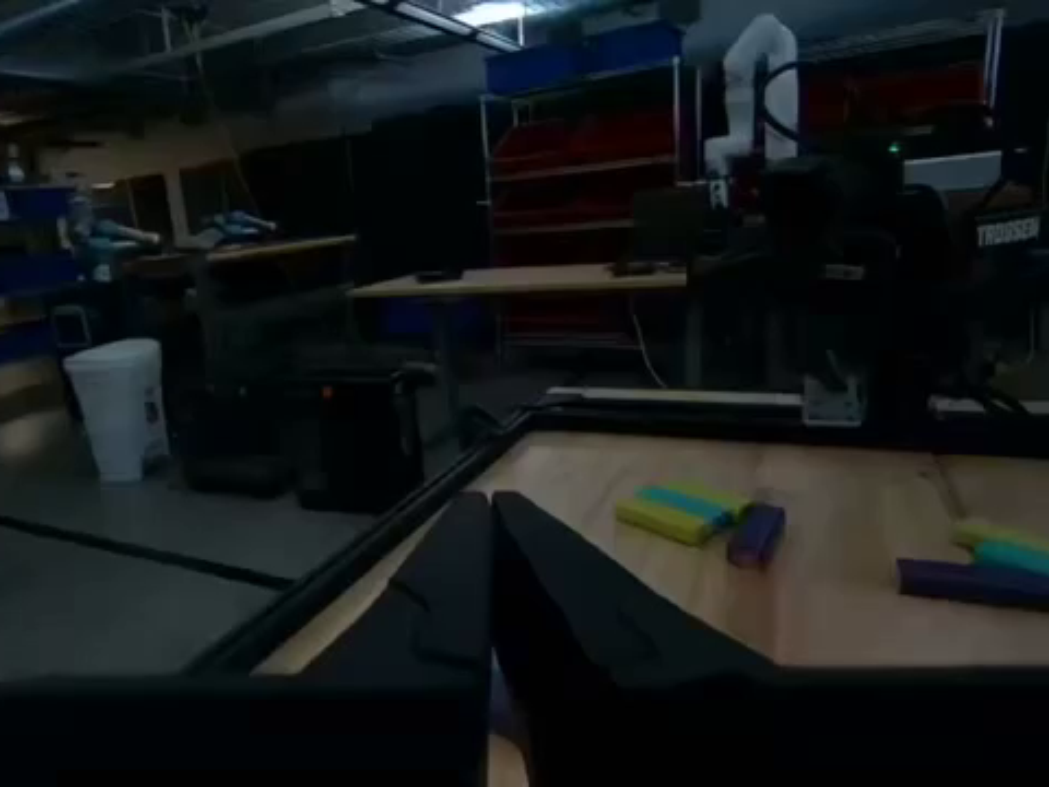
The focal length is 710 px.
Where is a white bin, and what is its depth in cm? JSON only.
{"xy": [114, 370], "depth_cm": 323.2}
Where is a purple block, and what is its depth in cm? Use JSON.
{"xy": [975, 582], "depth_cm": 41.6}
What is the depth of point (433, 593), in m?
0.071
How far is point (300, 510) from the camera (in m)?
2.808
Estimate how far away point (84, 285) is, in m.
3.833
